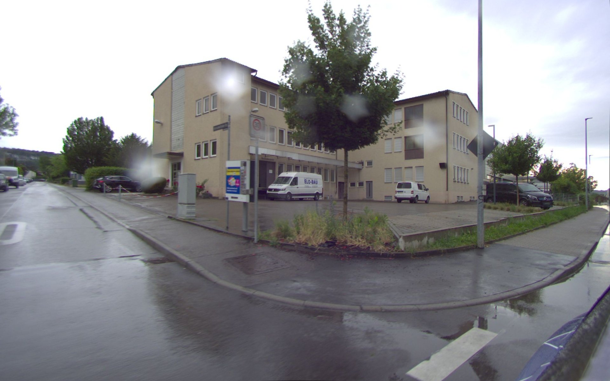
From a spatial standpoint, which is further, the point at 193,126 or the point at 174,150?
the point at 174,150

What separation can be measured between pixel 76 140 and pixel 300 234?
191 ft

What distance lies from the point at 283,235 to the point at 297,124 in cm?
264

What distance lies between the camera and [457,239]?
8014 mm

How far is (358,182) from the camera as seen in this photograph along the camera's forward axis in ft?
131

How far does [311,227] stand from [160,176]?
74.5 ft

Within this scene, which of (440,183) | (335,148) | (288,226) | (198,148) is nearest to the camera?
(288,226)

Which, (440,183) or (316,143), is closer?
(316,143)

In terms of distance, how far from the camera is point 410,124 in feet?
116

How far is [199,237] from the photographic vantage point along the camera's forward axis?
7.64 metres

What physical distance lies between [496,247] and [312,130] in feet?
18.3

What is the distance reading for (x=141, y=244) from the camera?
7272 mm

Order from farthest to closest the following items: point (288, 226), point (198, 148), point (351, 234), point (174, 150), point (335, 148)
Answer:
point (174, 150)
point (198, 148)
point (335, 148)
point (288, 226)
point (351, 234)

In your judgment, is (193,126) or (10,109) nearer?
(193,126)

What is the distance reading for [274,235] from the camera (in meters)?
7.35

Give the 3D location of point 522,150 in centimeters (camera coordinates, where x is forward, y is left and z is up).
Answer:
(1949, -1367, 220)

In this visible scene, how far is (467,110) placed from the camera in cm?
3674

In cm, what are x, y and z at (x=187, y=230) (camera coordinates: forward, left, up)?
(844, 302, -111)

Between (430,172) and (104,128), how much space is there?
5382cm

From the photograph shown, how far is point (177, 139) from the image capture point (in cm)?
2974

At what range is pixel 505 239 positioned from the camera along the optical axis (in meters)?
9.77

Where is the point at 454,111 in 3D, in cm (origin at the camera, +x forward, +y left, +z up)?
(3320, -1613, 762)

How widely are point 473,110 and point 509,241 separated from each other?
114 feet
